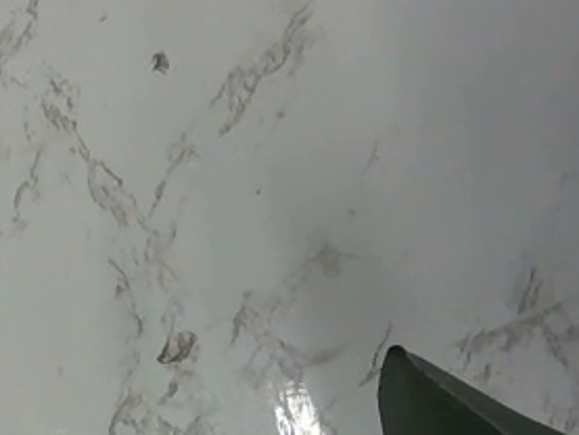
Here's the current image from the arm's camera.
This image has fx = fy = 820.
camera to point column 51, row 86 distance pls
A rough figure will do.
254 millimetres.

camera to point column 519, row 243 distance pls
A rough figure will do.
197 millimetres.

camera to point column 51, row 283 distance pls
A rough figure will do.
246 millimetres.

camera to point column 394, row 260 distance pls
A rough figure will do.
207 millimetres.

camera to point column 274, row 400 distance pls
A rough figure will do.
215 millimetres.

